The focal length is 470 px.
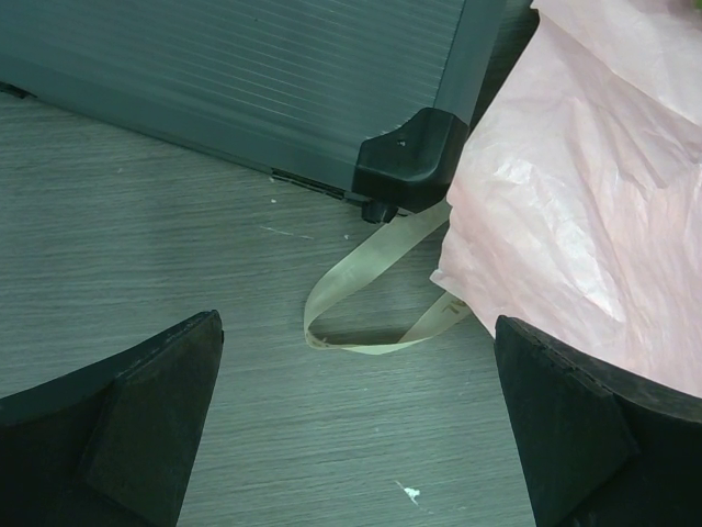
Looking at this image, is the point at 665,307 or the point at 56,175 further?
the point at 56,175

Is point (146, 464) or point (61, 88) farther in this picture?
point (61, 88)

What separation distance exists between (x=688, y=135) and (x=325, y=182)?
0.869 feet

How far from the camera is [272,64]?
0.751ft

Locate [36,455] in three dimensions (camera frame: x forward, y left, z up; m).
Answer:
(0.067, 0.044, -0.027)

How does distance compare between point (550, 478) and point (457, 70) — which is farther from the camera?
point (457, 70)

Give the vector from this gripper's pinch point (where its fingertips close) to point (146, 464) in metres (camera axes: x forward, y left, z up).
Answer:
(-0.050, 0.044, -0.023)

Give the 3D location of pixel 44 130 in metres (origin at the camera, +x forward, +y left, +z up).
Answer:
(0.324, 0.208, 0.090)

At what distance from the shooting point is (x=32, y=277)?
326 millimetres

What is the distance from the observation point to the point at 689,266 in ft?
1.045

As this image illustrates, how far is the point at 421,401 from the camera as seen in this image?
1.097ft

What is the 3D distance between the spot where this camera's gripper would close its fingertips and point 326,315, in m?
0.184

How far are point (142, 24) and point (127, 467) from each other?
8.38 inches

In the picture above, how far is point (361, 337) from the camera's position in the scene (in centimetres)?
33.3

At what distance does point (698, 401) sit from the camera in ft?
0.255

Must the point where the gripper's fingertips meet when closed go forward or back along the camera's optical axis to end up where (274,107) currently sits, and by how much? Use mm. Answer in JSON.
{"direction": "forward", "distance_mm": 80}

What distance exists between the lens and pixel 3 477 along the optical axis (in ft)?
0.200

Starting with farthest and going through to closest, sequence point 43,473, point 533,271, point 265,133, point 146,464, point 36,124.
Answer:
point 36,124 > point 533,271 > point 265,133 > point 146,464 > point 43,473

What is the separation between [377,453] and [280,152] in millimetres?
221

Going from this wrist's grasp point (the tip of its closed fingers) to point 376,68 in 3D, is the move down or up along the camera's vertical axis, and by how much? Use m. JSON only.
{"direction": "up", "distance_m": 0.113}

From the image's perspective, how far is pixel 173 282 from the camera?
12.93 inches

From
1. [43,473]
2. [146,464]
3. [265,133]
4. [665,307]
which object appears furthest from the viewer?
[665,307]

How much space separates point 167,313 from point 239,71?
0.177 meters

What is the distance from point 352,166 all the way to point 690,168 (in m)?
0.241

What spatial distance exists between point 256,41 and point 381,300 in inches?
7.13

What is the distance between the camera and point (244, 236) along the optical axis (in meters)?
0.329

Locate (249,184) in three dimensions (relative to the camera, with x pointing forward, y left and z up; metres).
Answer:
(0.329, 0.070, 0.054)
